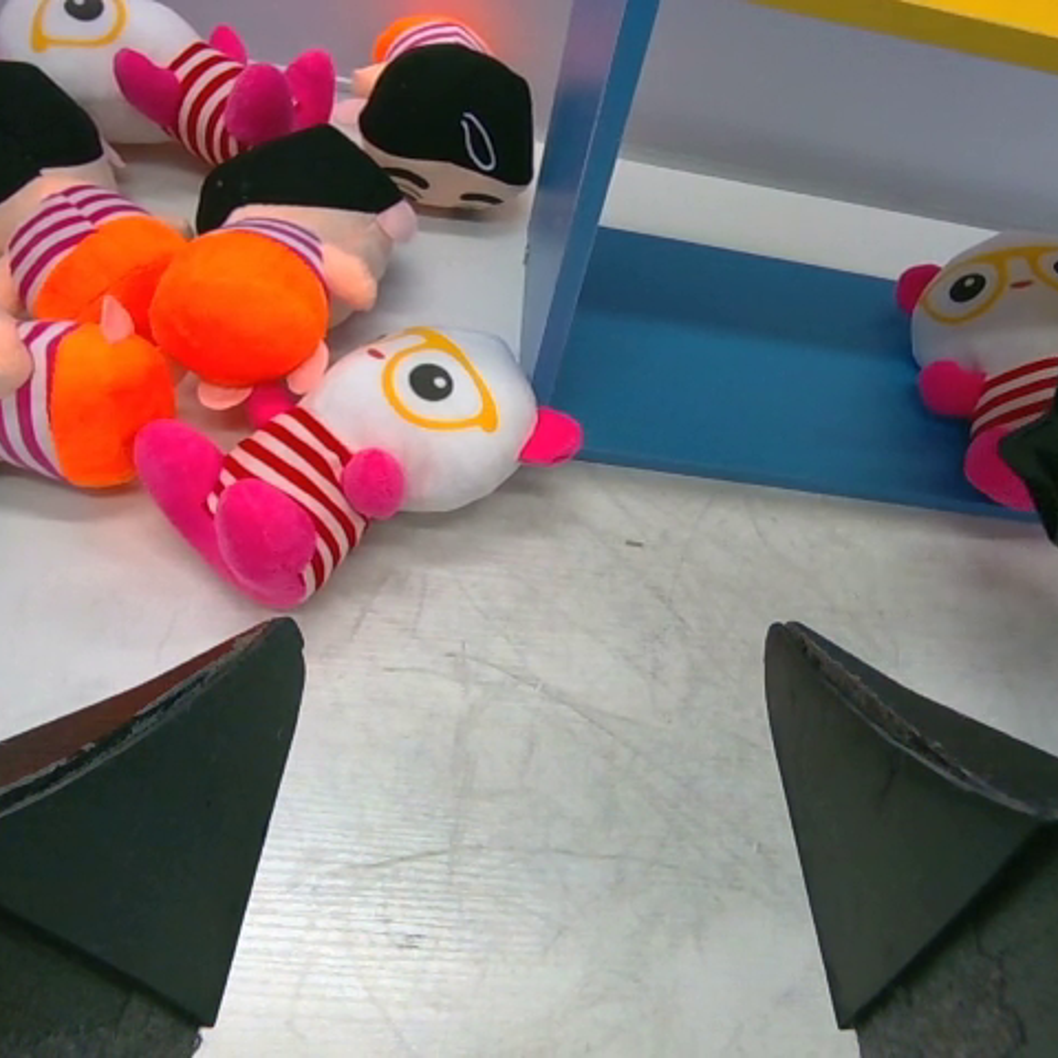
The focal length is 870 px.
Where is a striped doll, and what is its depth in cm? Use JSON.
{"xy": [221, 104], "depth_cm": 50.9}
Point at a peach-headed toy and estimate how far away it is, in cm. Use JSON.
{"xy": [303, 219], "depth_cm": 44.6}
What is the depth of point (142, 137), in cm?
53.0
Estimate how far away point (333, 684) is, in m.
0.407
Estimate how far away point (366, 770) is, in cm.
38.9
